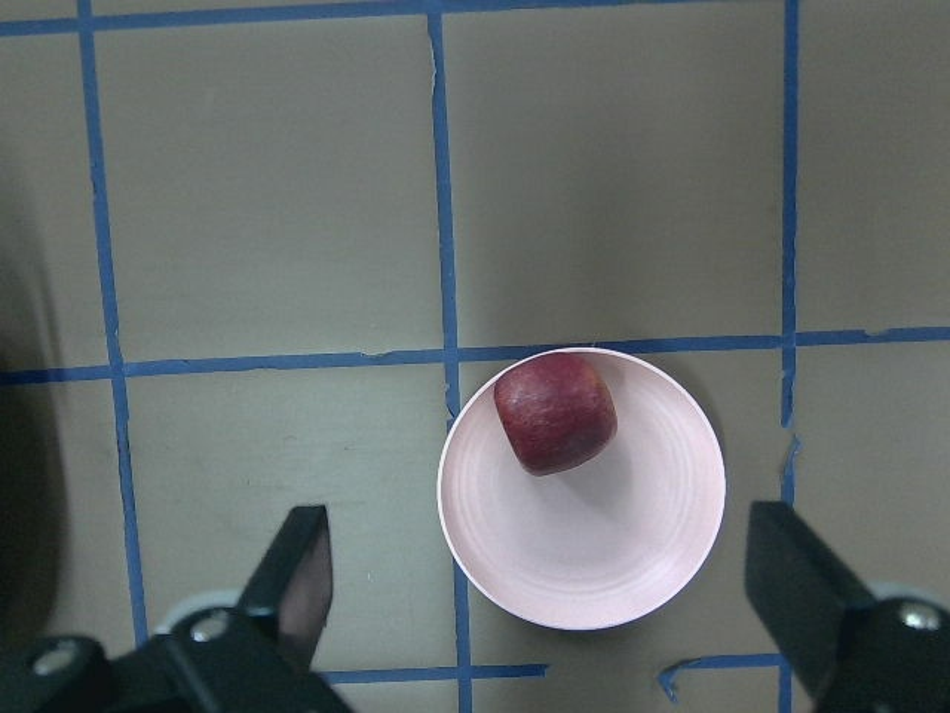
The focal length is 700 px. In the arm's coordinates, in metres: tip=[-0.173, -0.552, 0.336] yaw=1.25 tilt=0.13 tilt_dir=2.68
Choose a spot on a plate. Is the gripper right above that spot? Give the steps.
Plate: at (588, 545)
Where the gripper would land: (508, 383)
Gap right in the picture ≈ 0.058 m
Gap up in the picture ≈ -0.126 m
Picture right, in the arm's axes = (cos(yaw), sin(yaw)) = (cos(1.25), sin(1.25)) = (0.315, 0.949)
Picture up, in the arm's axes = (-sin(yaw), cos(yaw)) = (-0.949, 0.315)
Move = gap right × picture right + gap up × picture up = 0.058 × (0.315, 0.949) + (-0.126) × (-0.949, 0.315) = (0.138, 0.015) m
Goal = tip + move = (-0.173, -0.552) + (0.138, 0.015) = (-0.035, -0.537) m
Length of the move = √(0.138² + 0.015²) = 0.139 m
Lined up (within 0.02 m)? 0.139 ≥ 0.02, so no
